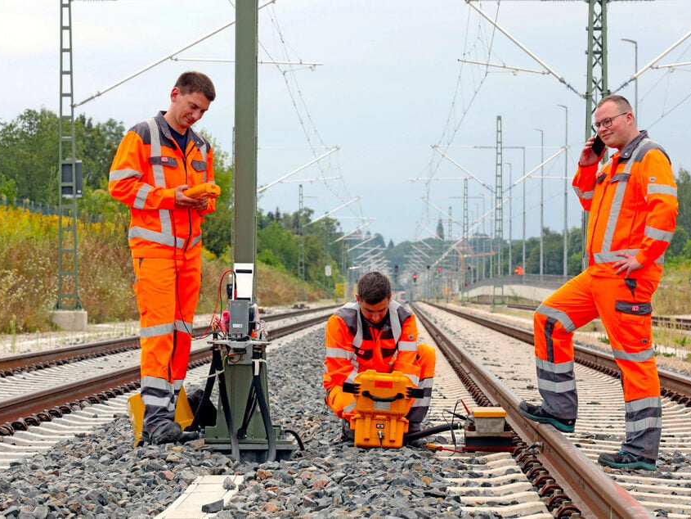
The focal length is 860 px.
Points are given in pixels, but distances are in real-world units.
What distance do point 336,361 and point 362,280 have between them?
59cm

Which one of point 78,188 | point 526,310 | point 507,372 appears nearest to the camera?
point 507,372

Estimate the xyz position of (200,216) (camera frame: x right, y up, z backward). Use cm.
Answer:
(-97, 29, -580)

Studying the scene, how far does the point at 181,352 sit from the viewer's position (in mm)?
5767

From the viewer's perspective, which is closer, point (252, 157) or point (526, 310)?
point (252, 157)

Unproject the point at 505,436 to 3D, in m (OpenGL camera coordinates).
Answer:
(1.01, -1.12, -5.44)

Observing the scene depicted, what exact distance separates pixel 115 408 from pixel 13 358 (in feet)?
11.5

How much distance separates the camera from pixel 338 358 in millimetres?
5653

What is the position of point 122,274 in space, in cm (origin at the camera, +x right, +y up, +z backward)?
(-614, -42, -2369)

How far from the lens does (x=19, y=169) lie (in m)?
73.1

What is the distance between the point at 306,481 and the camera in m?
4.56

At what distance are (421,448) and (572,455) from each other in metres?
1.32

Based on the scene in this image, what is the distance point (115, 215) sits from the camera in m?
26.8

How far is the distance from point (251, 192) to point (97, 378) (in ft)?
13.5

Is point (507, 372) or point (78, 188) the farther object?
point (78, 188)

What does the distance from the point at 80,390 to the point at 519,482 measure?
5.10 m

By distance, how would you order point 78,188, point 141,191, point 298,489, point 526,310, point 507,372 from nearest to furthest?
1. point 298,489
2. point 141,191
3. point 507,372
4. point 78,188
5. point 526,310

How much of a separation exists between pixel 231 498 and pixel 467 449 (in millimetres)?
1887

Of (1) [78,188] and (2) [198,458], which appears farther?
(1) [78,188]

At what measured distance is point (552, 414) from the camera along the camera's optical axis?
18.5ft

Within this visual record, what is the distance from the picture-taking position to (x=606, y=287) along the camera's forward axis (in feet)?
16.4

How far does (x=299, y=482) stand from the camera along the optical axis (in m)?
4.54

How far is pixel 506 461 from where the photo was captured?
5.18 m
